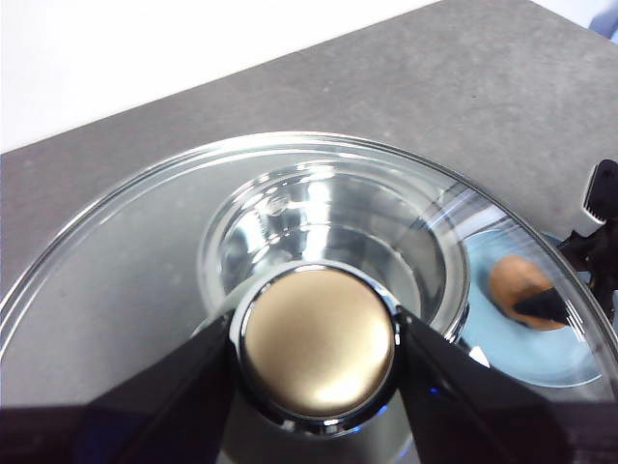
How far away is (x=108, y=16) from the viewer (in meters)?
0.614

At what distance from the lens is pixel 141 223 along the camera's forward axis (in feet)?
0.571

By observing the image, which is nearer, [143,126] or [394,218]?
[394,218]

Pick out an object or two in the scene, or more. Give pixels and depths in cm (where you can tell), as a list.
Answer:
- open steamer (328, 222): 19.0 cm
- potato (521, 291)
- glass lid (117, 272)

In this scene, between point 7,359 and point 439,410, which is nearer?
point 439,410

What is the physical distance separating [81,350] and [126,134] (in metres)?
0.358

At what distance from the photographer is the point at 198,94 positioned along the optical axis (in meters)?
0.742

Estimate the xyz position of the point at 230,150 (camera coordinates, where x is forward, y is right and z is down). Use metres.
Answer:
(0.181, -0.035, -0.034)

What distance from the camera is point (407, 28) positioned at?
34.76 inches

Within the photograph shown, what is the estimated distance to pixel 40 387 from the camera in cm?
44.3

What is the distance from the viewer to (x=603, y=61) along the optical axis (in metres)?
0.823

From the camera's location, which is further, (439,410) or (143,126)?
(143,126)

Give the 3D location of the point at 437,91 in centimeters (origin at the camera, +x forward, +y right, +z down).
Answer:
(75.8, 21.0, -24.3)

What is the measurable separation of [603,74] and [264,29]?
616 mm

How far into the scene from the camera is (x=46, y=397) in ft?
1.450

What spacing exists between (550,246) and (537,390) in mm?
365

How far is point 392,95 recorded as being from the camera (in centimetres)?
74.9

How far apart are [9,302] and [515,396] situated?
15.5 cm
